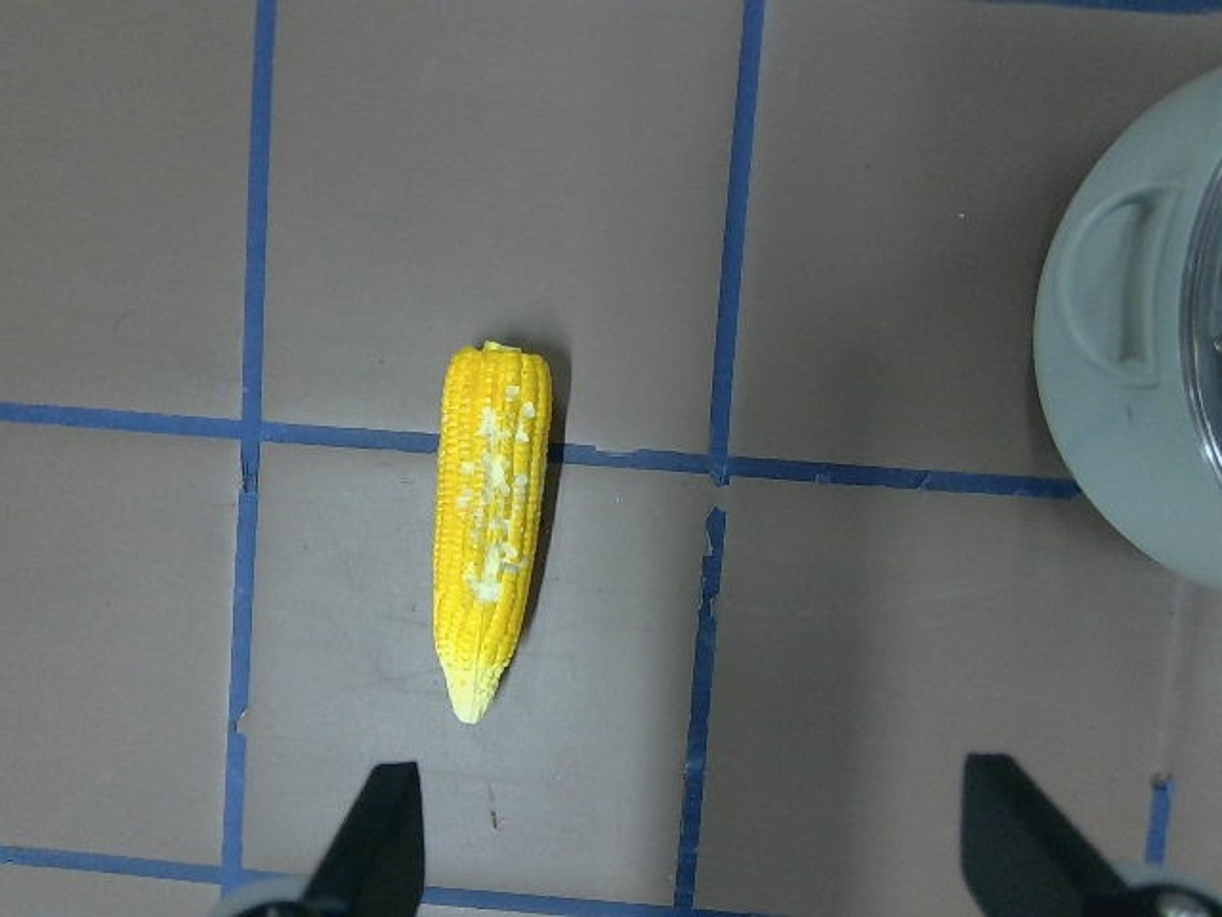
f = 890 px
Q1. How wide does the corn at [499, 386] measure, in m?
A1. Roughly 0.047 metres.

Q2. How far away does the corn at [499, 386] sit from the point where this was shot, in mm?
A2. 399 millimetres or so.

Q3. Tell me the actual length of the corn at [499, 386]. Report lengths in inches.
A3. That's around 7.2 inches.

